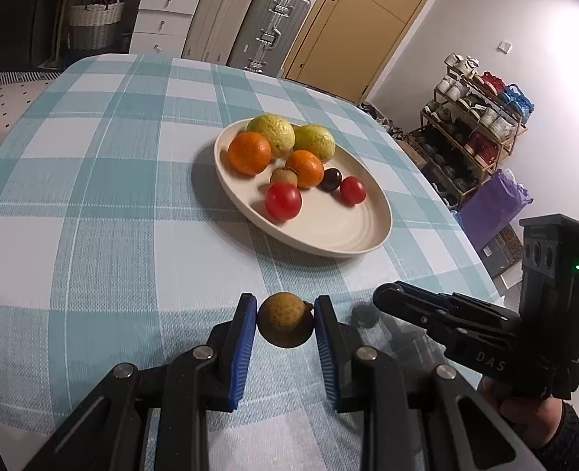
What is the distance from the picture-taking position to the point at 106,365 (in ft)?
0.366

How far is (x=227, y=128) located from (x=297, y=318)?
21.0 cm

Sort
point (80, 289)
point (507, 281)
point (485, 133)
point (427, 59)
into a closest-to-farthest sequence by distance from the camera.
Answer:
point (80, 289), point (485, 133), point (507, 281), point (427, 59)

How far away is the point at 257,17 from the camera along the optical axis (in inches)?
47.19

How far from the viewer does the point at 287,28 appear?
1.299 m

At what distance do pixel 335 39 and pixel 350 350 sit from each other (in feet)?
8.378

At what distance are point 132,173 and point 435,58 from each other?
262.6cm

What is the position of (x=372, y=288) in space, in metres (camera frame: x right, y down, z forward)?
(0.077, 0.049, 0.237)

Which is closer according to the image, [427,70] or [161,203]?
[161,203]

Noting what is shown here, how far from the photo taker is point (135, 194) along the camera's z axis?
19.2 centimetres

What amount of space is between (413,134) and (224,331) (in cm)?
209.1

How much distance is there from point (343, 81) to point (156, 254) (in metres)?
2.695

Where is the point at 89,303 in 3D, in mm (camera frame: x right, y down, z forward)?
(-124, 42, 127)

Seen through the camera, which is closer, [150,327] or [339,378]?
[339,378]

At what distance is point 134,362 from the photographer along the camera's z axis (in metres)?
0.121

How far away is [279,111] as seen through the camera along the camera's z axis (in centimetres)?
40.1

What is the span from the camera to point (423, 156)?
1.677 m

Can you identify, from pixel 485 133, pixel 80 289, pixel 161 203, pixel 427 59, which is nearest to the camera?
pixel 80 289

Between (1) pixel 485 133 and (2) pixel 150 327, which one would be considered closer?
(2) pixel 150 327

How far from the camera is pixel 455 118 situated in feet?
5.017

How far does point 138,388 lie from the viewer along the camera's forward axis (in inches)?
2.49

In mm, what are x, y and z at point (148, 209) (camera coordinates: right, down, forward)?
(-111, -20, 189)

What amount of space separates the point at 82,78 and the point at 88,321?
1.248 ft
